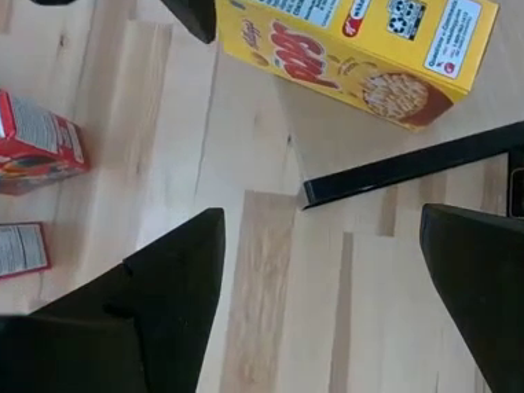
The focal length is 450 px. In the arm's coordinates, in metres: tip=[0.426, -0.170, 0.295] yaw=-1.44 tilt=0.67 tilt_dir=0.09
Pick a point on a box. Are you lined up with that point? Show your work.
Box: pixel (352, 15)
Spot straight below the gripper: (283, 275)
Gap right in the image ≈ 0.023 m
Gap up in the image ≈ 0.098 m
Image right, in the arm's axes = (cos(yaw), sin(yaw)) = (cos(-1.44), sin(-1.44)) = (0.130, -0.991)
Image up, in the arm's axes = (-sin(yaw), cos(yaw)) = (0.991, 0.130)
Move = gap right × image right + gap up × image up = 0.023 × (0.130, -0.991) + 0.098 × (0.991, 0.130) = (0.100, -0.010) m
Goal = tip + move = (0.426, -0.170) + (0.100, -0.010) = (0.526, -0.180) m
Distance to move = √(0.100² + (-0.010)²) = 0.100 m
Lined up (within 0.02 m)? 0.100 ≥ 0.02, so no
